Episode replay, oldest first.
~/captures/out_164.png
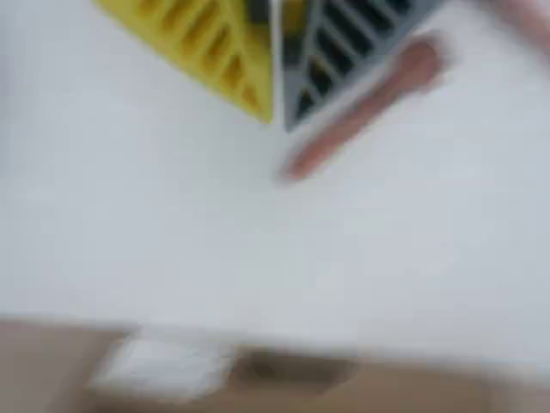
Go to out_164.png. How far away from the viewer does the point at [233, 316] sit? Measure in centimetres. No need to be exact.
27 cm
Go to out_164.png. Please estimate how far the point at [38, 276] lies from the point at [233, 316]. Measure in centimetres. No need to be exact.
14 cm
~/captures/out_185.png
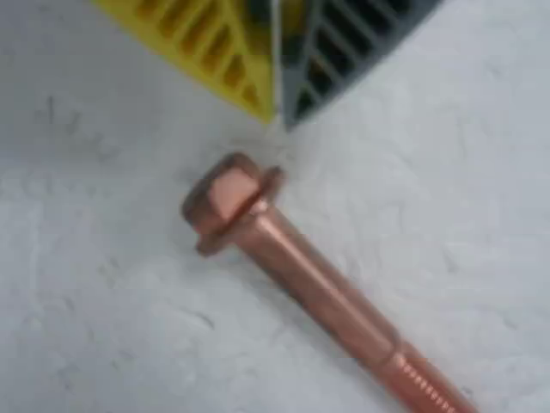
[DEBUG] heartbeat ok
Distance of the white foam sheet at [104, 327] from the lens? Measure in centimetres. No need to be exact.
15 cm
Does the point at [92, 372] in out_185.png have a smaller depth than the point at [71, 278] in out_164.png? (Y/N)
Y
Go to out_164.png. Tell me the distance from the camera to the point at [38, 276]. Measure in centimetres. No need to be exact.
27 cm
